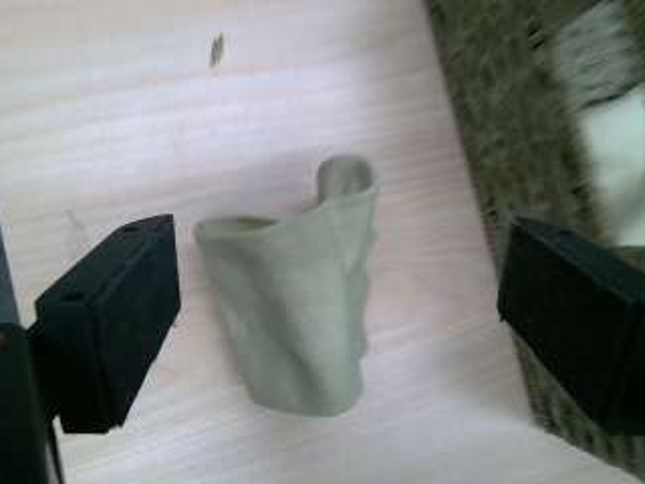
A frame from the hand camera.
what is distance of the olive sock located at (303,303) to the camera
I need it in centimeters.
=> 16.2cm
Looking at this photo, what's the depth of point (521,119)? I need it in centimeters.
=> 18.3cm
What's the depth to point (9,49)? I need it in centimeters.
=> 19.6cm
What's the depth to point (295,323)? I need it in centimeters.
=> 16.4cm
I'm wondering how far the olive sock located at (303,303) is from point (454,128). I need it in centimeters.
=> 13.1cm
